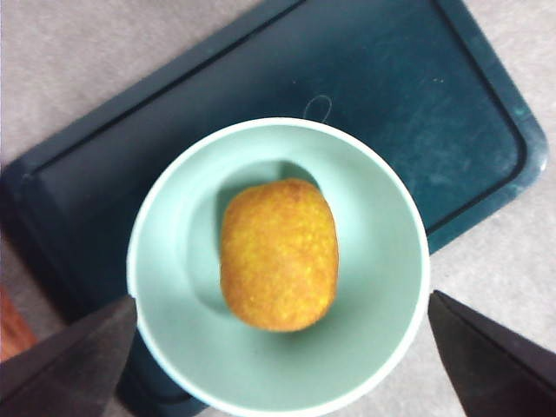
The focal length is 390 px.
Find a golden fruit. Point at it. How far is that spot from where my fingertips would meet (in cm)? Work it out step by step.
Where the fingertips would meet: at (287, 303), depth: about 12.3 cm
Golden fruit: at (280, 254), depth: about 16.9 cm
Ahead = object depth - fingertip depth = 16.9 - 12.3 = 4.6 cm
Right of the fingertips: about -0.3 cm
Down from the fingertips: about -1.0 cm
Distance = sqrt(ahead^2 + right^2 + down^2) = sqrt(4.6^2 + (-0.3)^2 + (-1.0)^2) = 4.7 cm
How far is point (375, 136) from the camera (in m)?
0.215
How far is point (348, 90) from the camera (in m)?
0.215
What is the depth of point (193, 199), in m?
0.189
